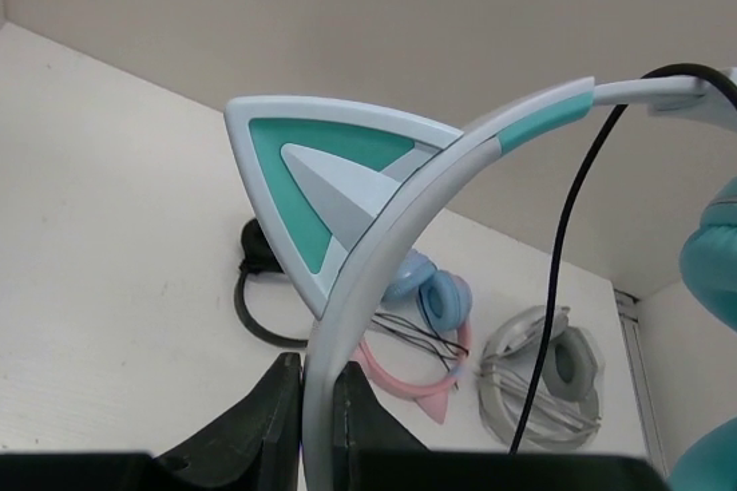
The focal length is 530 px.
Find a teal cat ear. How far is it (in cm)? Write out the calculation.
Pixel: (321, 163)
Edge pixels: (231, 102), (377, 215)
Span in pixels = sqrt((377 - 231)^2 + (215 - 102)^2) = 185 px
True span ≈ 3.9 cm
Distance = focal length * true span / span in pixels = 530 * 3.9 / 185 = 11.2 cm
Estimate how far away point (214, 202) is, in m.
0.707
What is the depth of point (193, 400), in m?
0.575
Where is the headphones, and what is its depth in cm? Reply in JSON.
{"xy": [565, 422], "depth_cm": 75.0}
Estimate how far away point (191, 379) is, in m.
0.585
